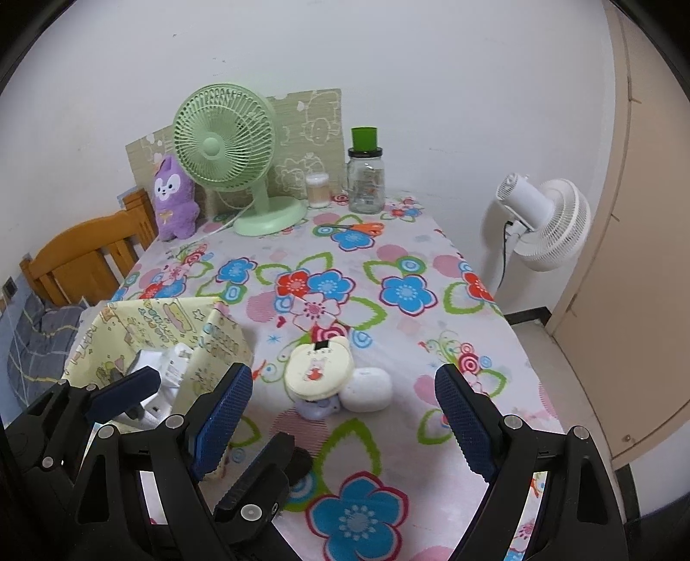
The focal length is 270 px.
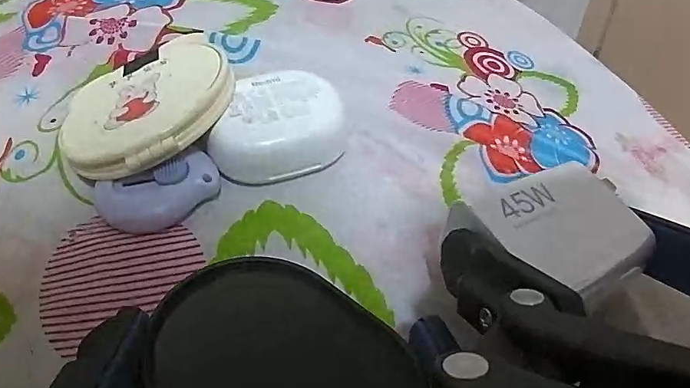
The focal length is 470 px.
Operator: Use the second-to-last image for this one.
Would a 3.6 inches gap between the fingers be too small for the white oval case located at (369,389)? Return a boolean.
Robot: False
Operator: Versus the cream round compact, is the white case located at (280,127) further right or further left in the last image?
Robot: Right.
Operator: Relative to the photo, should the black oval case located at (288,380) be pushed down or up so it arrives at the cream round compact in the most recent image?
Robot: Up.
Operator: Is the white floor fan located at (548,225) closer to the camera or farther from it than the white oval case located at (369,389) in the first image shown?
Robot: Farther.
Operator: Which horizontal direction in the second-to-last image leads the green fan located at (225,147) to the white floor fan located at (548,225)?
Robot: Right.
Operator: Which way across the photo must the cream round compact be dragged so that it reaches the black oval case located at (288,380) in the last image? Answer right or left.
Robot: Right.
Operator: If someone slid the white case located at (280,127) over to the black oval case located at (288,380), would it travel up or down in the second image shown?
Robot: Down.
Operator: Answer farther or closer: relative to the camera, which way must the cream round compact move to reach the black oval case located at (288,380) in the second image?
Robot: Closer.
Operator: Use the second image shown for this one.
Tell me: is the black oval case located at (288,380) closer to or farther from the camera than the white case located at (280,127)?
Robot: Closer.
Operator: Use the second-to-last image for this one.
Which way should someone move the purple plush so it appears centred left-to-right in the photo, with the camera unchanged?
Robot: Right.
